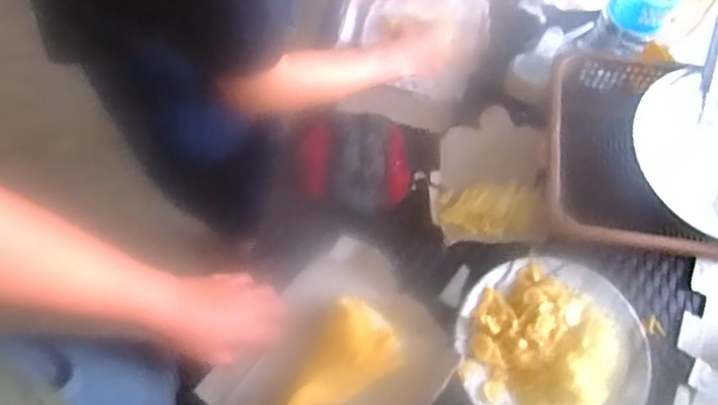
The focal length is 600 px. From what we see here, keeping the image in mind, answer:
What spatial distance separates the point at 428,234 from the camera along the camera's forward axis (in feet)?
2.725

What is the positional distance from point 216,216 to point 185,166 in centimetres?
8.6

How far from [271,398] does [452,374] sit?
218 mm

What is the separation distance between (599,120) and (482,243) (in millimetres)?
292

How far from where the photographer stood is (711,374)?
31.48 inches

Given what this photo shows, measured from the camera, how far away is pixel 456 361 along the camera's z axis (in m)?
0.738

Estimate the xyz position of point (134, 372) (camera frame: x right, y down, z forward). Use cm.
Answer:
(-23.2, 17.6, 62.2)

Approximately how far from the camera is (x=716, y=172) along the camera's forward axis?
881mm

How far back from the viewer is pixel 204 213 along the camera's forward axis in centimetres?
89.5

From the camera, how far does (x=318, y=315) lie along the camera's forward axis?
0.745 meters

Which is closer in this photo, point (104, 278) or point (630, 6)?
point (104, 278)

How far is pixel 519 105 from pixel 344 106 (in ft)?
0.823

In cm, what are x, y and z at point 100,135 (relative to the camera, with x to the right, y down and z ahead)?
(-83.2, -21.4, 192.5)

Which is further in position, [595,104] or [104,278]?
[595,104]

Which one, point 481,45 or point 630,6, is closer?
point 630,6

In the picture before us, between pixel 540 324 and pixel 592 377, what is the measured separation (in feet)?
0.285

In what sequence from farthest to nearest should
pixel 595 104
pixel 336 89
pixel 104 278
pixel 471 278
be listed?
pixel 595 104, pixel 471 278, pixel 336 89, pixel 104 278

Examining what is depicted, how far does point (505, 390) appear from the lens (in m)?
0.735

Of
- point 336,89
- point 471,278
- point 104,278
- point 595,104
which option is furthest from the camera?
point 595,104

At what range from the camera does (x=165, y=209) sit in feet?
6.157

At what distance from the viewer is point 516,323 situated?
763 millimetres

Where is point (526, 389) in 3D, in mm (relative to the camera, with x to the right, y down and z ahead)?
(203, 226, 738)

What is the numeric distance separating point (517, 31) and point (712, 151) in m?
0.342
